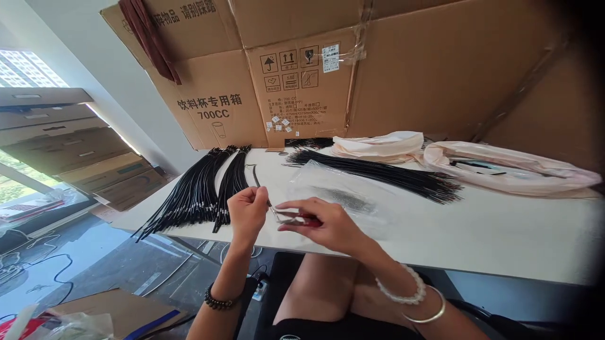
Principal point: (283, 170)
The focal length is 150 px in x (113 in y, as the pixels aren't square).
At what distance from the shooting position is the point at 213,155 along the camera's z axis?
2.442 feet

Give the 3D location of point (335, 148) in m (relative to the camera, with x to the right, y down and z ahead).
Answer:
(0.224, -0.125, 0.649)

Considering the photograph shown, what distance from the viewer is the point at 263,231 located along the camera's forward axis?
0.342 metres

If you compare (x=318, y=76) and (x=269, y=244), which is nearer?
(x=269, y=244)

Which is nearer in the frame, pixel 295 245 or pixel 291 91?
pixel 295 245

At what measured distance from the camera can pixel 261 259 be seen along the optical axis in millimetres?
949

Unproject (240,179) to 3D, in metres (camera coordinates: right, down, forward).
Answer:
(-0.155, 0.045, 0.543)

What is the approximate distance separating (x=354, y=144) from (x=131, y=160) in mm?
2065

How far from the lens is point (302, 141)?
817 millimetres

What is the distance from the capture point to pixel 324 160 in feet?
1.950

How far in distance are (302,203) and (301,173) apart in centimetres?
22.5

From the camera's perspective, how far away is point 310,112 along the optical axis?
0.634 m

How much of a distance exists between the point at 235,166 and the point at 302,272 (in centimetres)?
50.6

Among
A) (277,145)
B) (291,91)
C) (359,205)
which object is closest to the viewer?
(359,205)

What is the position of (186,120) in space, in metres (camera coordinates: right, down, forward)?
(-0.505, -0.341, 0.780)

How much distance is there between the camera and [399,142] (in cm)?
50.7

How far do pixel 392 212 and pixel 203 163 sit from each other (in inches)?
27.50

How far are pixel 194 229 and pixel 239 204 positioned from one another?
0.274 m

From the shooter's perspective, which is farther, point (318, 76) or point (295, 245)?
point (318, 76)

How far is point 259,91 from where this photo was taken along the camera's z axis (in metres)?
0.618

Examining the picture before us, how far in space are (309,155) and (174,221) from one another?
533 mm

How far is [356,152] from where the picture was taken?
1.815ft

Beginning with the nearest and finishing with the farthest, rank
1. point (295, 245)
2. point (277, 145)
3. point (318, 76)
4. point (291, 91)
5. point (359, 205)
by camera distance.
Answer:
point (295, 245) → point (359, 205) → point (318, 76) → point (291, 91) → point (277, 145)
